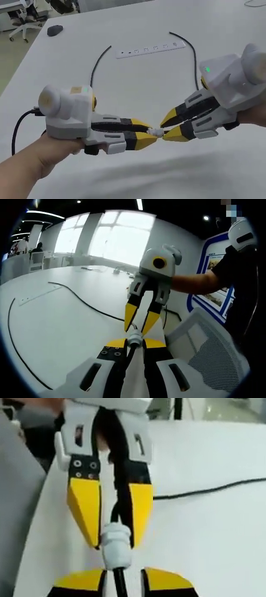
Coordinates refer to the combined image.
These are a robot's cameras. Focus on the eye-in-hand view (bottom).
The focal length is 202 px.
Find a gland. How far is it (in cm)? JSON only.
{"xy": [115, 545], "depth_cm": 12.1}
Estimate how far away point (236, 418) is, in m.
3.07
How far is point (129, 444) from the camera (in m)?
0.18
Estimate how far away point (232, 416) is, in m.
3.13
